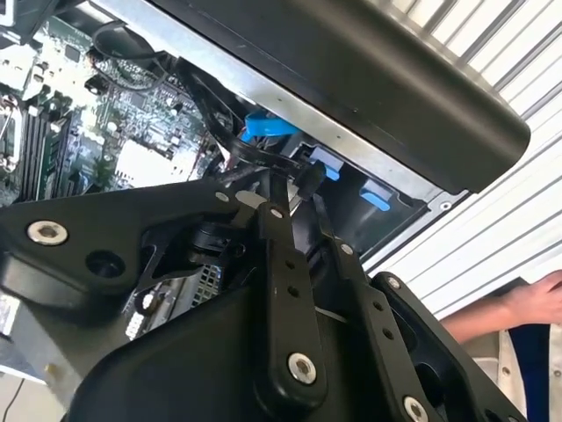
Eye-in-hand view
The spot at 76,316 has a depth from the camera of 3 in.
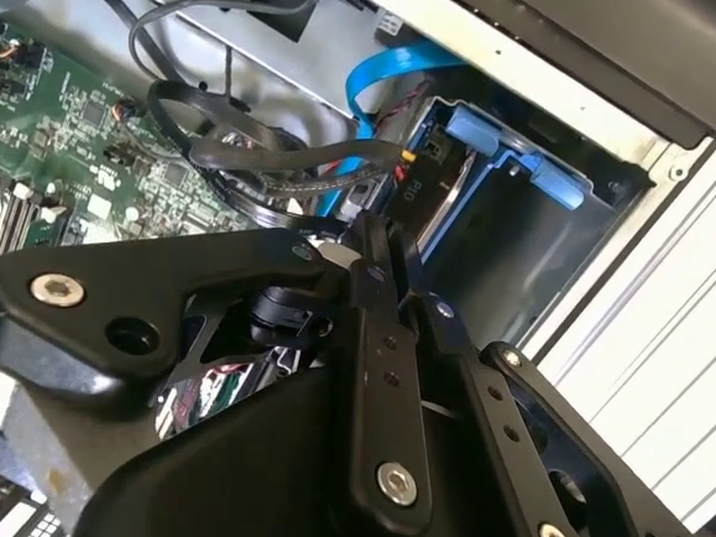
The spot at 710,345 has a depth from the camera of 13 in.
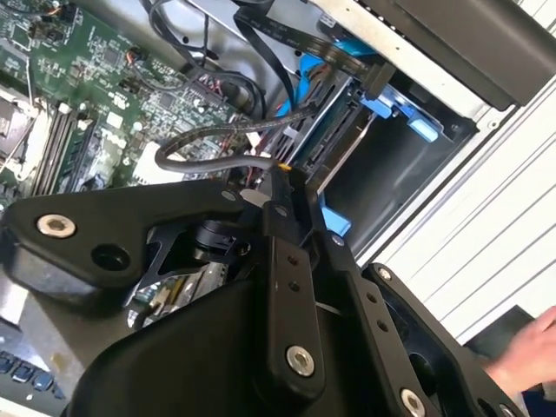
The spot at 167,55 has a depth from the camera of 12 in.
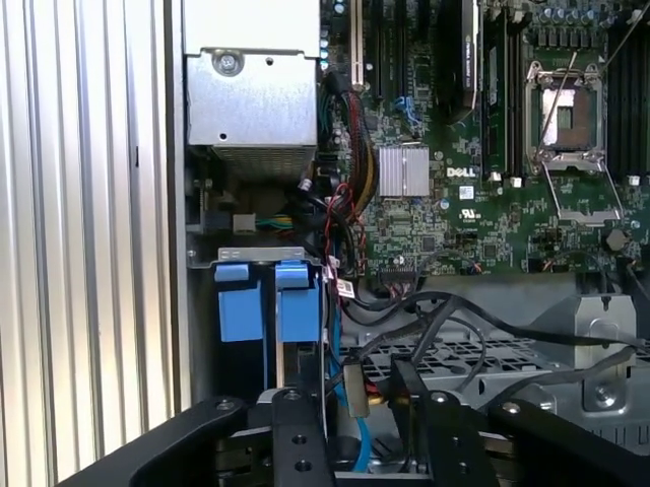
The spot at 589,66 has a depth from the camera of 15 in.
